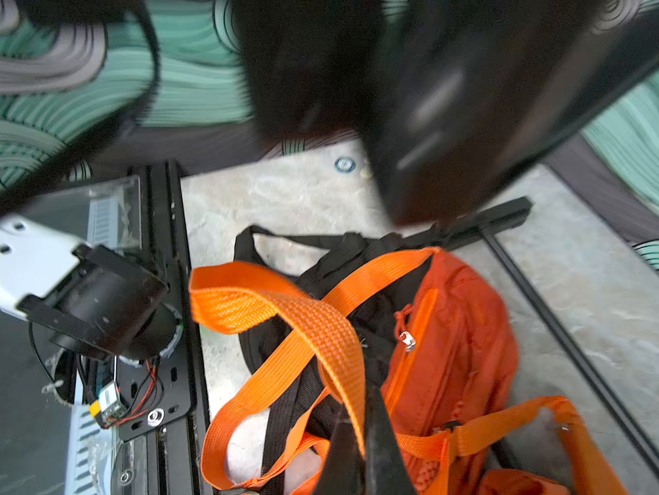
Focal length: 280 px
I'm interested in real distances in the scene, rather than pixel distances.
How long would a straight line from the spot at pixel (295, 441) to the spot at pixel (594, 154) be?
approximately 70.1 cm
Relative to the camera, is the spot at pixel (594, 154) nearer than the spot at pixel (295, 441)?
nope
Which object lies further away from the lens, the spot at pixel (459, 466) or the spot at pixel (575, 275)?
the spot at pixel (575, 275)
